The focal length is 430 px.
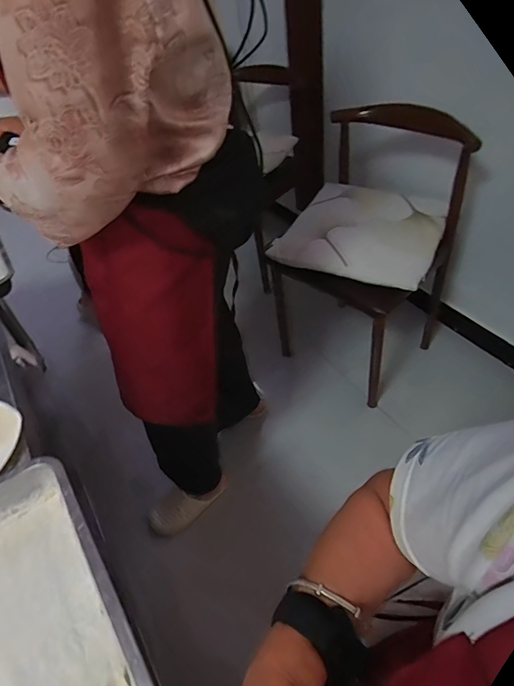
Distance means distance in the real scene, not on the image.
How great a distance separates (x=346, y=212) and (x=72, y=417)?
117.0 centimetres

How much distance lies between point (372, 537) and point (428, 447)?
0.090m

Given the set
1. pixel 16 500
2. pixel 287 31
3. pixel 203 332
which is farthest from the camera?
pixel 287 31

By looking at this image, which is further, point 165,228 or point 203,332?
point 203,332

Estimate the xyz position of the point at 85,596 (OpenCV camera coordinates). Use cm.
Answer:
(-18.2, 27.0, 46.3)

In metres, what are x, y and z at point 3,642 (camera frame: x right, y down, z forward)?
(-0.258, 0.305, 0.442)

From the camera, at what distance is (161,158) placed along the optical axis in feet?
1.733

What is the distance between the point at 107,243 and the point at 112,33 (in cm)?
27.4

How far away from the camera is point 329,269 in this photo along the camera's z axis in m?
1.031

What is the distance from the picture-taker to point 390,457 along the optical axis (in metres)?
1.270

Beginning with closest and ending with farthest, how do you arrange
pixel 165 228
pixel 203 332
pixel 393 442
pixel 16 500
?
pixel 16 500 → pixel 165 228 → pixel 203 332 → pixel 393 442

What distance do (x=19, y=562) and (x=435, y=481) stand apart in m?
0.465

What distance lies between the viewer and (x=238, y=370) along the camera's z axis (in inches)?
45.64

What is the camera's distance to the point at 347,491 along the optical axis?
135.5cm

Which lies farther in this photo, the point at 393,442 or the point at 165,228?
the point at 393,442

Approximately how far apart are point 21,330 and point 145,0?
1.201 metres

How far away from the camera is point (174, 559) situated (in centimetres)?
140.2

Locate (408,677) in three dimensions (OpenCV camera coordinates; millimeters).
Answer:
(103, 228, 295)

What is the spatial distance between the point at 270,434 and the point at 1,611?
37.36 inches

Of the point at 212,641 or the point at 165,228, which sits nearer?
the point at 165,228

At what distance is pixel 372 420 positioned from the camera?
1263mm

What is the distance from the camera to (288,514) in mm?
1419

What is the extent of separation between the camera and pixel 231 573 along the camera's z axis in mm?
1418
